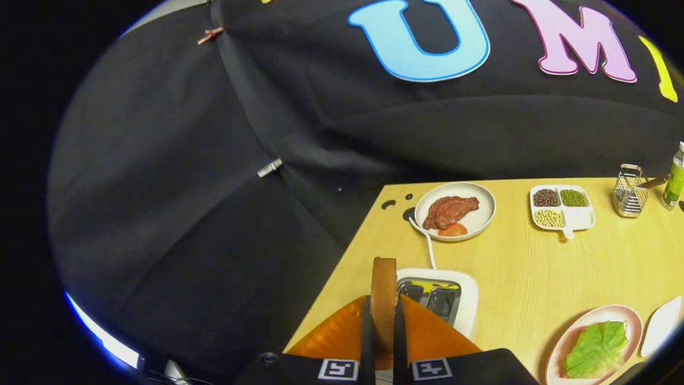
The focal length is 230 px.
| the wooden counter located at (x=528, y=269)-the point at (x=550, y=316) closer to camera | the point at (x=550, y=316) |
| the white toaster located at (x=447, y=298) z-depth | 20 cm |
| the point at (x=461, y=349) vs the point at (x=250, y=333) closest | the point at (x=461, y=349) |
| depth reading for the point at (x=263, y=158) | 84 cm |
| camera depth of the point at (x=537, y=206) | 38 cm |
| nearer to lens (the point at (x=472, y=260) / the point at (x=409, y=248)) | the point at (x=472, y=260) |
